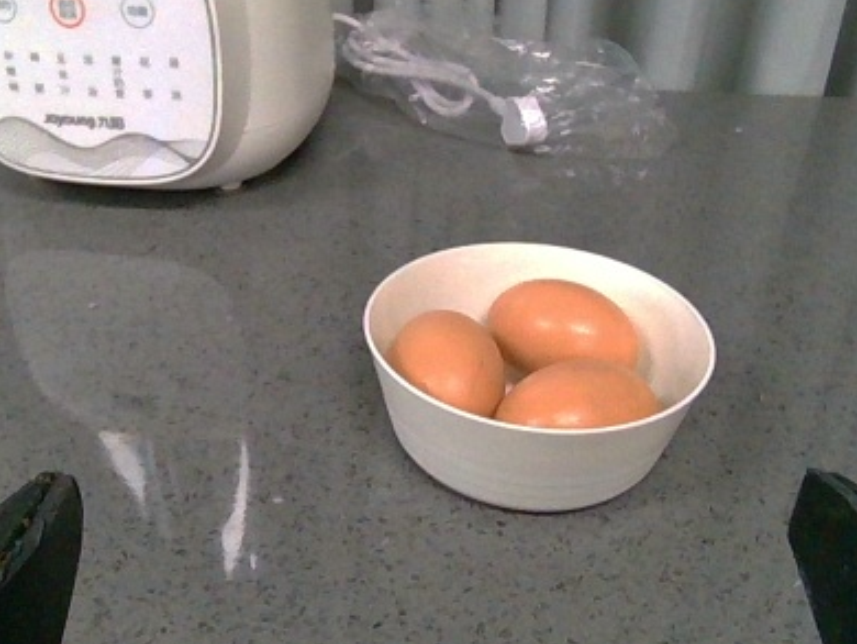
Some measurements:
I want to know the distance between the gripper fingertips and the white appliance. Answer in metres. Reply in plain English. It measures 0.378m.
In the direction the gripper is pointing, how far off is the topmost egg located at 546,322? Answer in metres. Reply in plain English. 0.199m more.
I want to know how far the white bowl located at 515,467 is from the camera. Answer in metres. Reply in plain English. 0.269m.
how far left or right do the fingers have to go to be in line with the white bowl
Answer in metres. Reply in plain English. Roughly 0.043m to the right.
